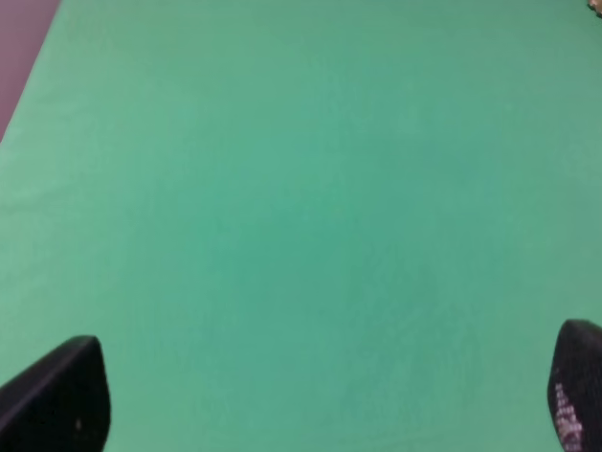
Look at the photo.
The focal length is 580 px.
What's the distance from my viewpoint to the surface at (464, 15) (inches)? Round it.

Around 22 inches.

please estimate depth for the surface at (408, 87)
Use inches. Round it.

Around 20 inches.

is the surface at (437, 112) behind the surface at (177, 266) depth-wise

Yes.

